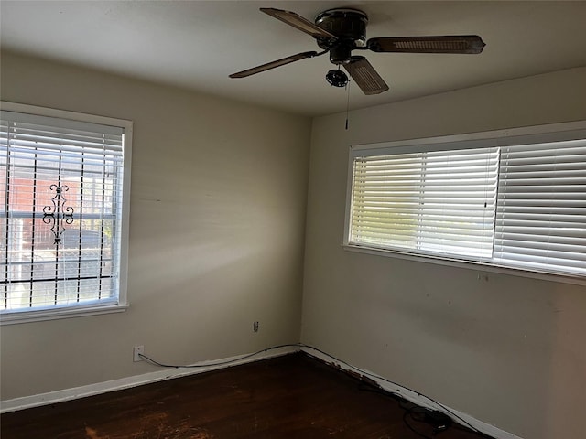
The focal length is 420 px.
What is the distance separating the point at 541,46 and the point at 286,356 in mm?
3303

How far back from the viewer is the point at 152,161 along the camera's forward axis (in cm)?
331

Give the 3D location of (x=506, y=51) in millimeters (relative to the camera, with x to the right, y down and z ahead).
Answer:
(1165, -915, 2295)

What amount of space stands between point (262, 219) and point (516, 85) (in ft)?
7.59

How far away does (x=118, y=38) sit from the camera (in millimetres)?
2359

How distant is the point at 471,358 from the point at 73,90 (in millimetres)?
3359

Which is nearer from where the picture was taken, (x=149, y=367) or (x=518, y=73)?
(x=518, y=73)

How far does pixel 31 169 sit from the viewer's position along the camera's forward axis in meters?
2.82

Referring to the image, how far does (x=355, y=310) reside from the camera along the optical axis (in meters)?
3.77

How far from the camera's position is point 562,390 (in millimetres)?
2547

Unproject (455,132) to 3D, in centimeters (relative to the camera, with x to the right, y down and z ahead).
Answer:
(118, -64, 306)

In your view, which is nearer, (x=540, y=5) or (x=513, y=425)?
(x=540, y=5)

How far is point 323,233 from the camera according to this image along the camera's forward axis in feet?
13.5

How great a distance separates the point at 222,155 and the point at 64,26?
5.37 feet

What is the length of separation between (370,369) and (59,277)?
2.55 m

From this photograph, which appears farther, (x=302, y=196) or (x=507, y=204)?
(x=302, y=196)

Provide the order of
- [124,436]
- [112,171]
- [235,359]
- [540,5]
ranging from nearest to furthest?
[540,5]
[124,436]
[112,171]
[235,359]

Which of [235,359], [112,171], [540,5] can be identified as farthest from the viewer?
[235,359]

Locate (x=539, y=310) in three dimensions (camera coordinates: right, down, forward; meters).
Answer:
(1.55, 0.57, 2.64)

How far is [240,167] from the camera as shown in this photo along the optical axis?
3.79 metres

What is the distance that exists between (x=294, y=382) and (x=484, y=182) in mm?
2187

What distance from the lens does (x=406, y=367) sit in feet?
11.0

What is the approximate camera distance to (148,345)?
3375mm
